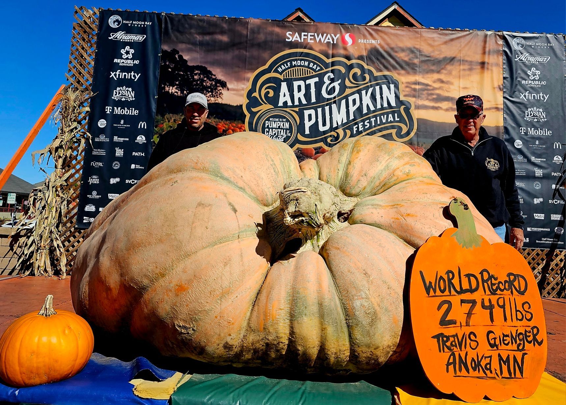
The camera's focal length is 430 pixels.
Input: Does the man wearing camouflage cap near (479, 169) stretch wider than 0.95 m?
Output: No
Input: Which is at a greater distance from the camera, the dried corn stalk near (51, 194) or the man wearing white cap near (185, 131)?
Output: dried corn stalk
